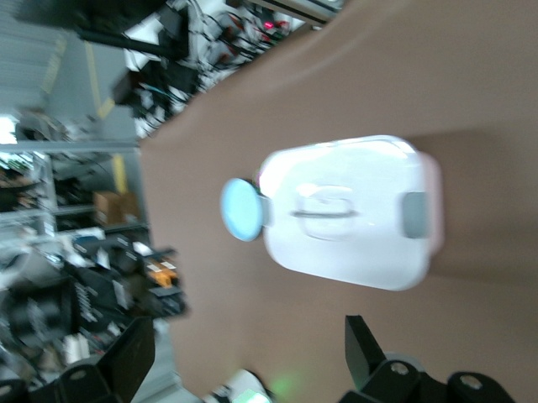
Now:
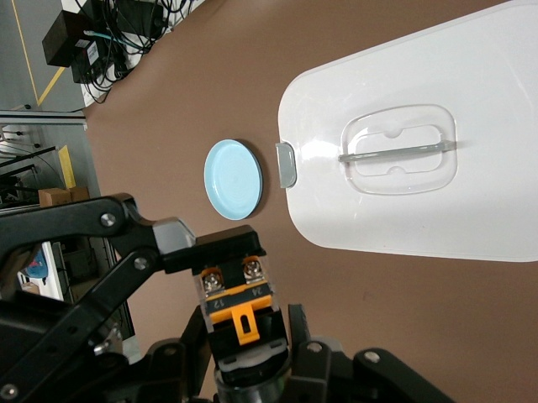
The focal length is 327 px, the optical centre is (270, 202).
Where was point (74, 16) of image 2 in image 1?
[135, 73]
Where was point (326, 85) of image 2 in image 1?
[290, 164]
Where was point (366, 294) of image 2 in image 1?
[329, 304]
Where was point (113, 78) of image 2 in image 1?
[161, 119]
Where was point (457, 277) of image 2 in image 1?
[386, 297]
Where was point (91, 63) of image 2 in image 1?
[144, 105]
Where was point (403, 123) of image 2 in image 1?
[330, 196]
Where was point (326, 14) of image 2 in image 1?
[307, 100]
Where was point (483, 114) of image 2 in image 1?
[368, 198]
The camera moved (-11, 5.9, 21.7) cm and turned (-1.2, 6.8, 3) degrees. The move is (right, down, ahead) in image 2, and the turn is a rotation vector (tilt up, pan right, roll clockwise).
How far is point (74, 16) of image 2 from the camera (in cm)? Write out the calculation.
Match in image 1: (135, 73)
Lens distortion: small
Without the rotation = (135, 73) rotated by (1.2, -6.8, -3) degrees = (78, 66)
Disparity in y = 66 - 16 = 50 px
Pixels from centre = 66 - 202 = -136 px
Depth = (focal length × move down - pixels from centre × move ahead) / disparity = (327 × 5.9 - (-136) × 21.7) / 50 = (1929.3 - (-2951.2)) / 50 = 4880.5 / 50 = 97.6 cm
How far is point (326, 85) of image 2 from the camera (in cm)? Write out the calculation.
Match in image 1: (290, 164)
Lens distortion: small
Without the rotation = (290, 164) rotated by (1.2, -6.8, -3) degrees = (249, 157)
Disparity in x = 249 - 326 = -77 px
Pixels from centre = 249 - 270 = -21 px
Depth = (focal length × move right - pixels from centre × move ahead) / disparity = (327 × (-11) - (-21) × 21.7) / (-77) = (-3597 - (-455.7)) / (-77) = -3141.3 / (-77) = 40.8 cm
